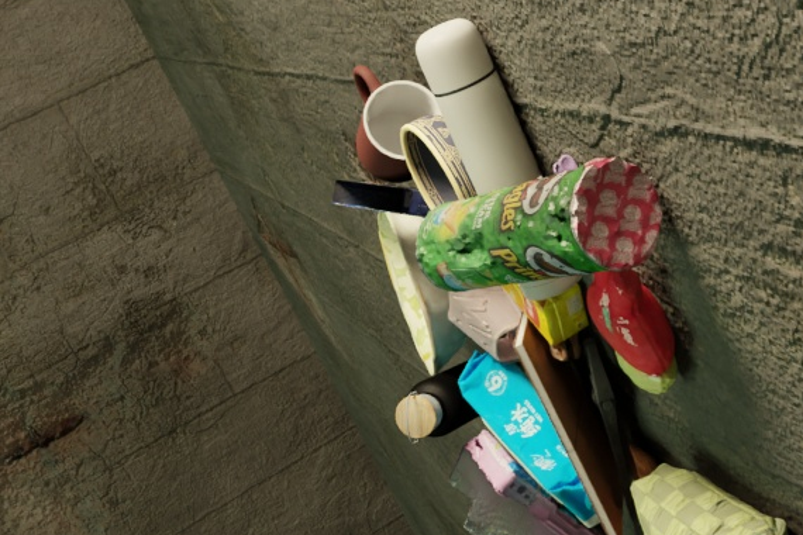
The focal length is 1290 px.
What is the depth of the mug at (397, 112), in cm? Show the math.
Edges: (394, 80), (394, 182)
True size parallel to the image plane ~ 9.3 cm
Apparent size = 182 - 80 = 102 px
Distance = focal length * true size / apparent size = 1290 * 9.3 / 102 = 117.6 cm
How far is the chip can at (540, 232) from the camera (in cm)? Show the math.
Edges: (416, 251), (661, 206)
True size parallel to the image plane ~ 17.5 cm
Apparent size = sqrt((661 - 416)**2 + (251 - 206)**2) = 249 px
Distance = focal length * true size / apparent size = 1290 * 17.5 / 249 = 90.7 cm
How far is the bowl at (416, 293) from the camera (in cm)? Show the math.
Edges: (392, 213), (449, 365)
True size parallel to the image plane ~ 17.5 cm
Apparent size = sqrt((449 - 392)**2 + (365 - 213)**2) = 162 px
Distance = focal length * true size / apparent size = 1290 * 17.5 / 162 = 139.4 cm
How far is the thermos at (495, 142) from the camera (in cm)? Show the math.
Edges: (436, 25), (559, 294)
True size parallel to the image plane ~ 23.0 cm
Apparent size = sqrt((559 - 436)**2 + (294 - 25)**2) = 296 px
Distance = focal length * true size / apparent size = 1290 * 23.0 / 296 = 100.2 cm
